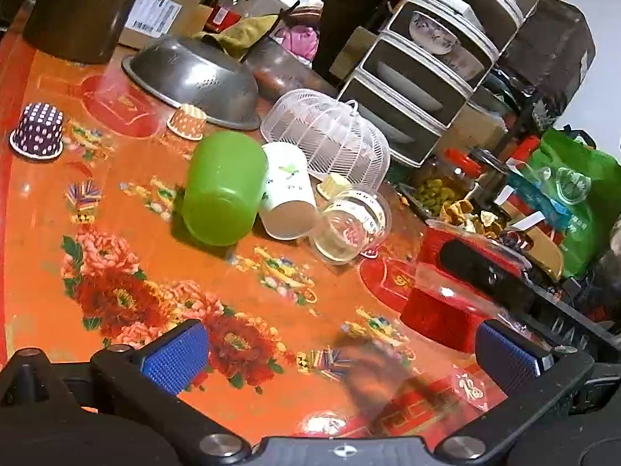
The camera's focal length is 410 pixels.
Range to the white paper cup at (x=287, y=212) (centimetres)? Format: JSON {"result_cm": 35.7}
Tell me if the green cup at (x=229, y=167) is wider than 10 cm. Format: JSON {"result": false}
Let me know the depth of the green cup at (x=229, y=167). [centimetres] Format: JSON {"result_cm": 29.8}
